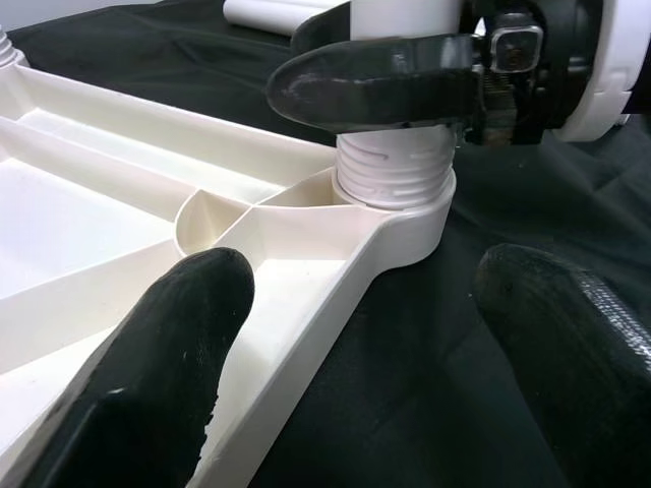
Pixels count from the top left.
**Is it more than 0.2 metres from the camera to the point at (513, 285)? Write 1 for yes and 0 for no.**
0

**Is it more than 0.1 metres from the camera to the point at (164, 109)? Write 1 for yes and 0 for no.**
1

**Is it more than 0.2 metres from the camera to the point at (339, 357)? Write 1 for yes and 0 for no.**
0

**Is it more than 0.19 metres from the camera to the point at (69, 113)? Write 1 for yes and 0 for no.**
1

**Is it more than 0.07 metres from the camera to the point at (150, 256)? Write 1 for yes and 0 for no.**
1

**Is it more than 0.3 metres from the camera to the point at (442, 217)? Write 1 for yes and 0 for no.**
0

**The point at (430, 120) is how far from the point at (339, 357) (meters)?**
0.09 metres

